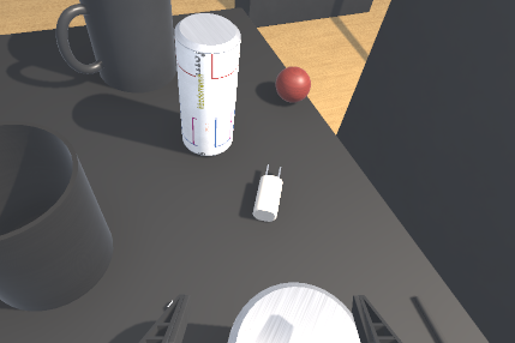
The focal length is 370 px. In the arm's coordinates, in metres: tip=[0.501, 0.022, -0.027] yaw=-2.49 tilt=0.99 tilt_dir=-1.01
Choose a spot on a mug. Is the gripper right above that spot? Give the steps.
Mug: at (18, 196)
Where the gripper would land, going straight down: (264, 321)
Offset right in the picture ≈ -0.188 m
Offset up in the picture ≈ 0.108 m
Picture right, in the arm's axes = (cos(yaw), sin(yaw)) = (cos(-2.49), sin(-2.49)) = (-0.795, -0.606)
Picture up, in the arm's axes = (-sin(yaw), cos(yaw)) = (0.606, -0.795)
Move = offset right × picture right + offset up × picture up = -0.188 × (-0.795, -0.606) + 0.108 × (0.606, -0.795) = (0.215, 0.028) m
Goal = tip + move = (0.501, 0.022) + (0.215, 0.028) = (0.716, 0.050) m
Distance to move = √(0.215² + 0.028²) = 0.217 m
Lined up (within 0.02 m)? 0.217 ≥ 0.02, so no
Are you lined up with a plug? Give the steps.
Plug: at (268, 197)
Where the gripper would land, going straight down: (264, 321)
Offset right in the picture ≈ 0.012 m
Offset up in the picture ≈ 0.136 m
Picture right, in the arm's axes = (cos(yaw), sin(yaw)) = (cos(-2.49), sin(-2.49)) = (-0.795, -0.606)
Picture up, in the arm's axes = (-sin(yaw), cos(yaw)) = (0.606, -0.795)
Move = offset right × picture right + offset up × picture up = 0.012 × (-0.795, -0.606) + 0.136 × (0.606, -0.795) = (0.073, -0.115) m
Goal = tip + move = (0.501, 0.022) + (0.073, -0.115) = (0.574, -0.093) m
Distance to move = √(0.073² + (-0.115)²) = 0.136 m
Lined up (within 0.02 m)? 0.136 ≥ 0.02, so no
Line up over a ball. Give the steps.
Ball: at (293, 84)
Where the gripper would land, going straight down: (264, 321)
Offset right in the picture ≈ 0.037 m
Offset up in the picture ≈ 0.286 m
Picture right, in the arm's axes = (cos(yaw), sin(yaw)) = (cos(-2.49), sin(-2.49)) = (-0.795, -0.606)
Picture up, in the arm's axes = (-sin(yaw), cos(yaw)) = (0.606, -0.795)
Move = offset right × picture right + offset up × picture up = 0.037 × (-0.795, -0.606) + 0.286 × (0.606, -0.795) = (0.144, -0.250) m
Goal = tip + move = (0.501, 0.022) + (0.144, -0.250) = (0.645, -0.228) m
Distance to move = √(0.144² + (-0.250)²) = 0.289 m
Lined up to begin with (within 0.02 m)? 0.289 ≥ 0.02, so no
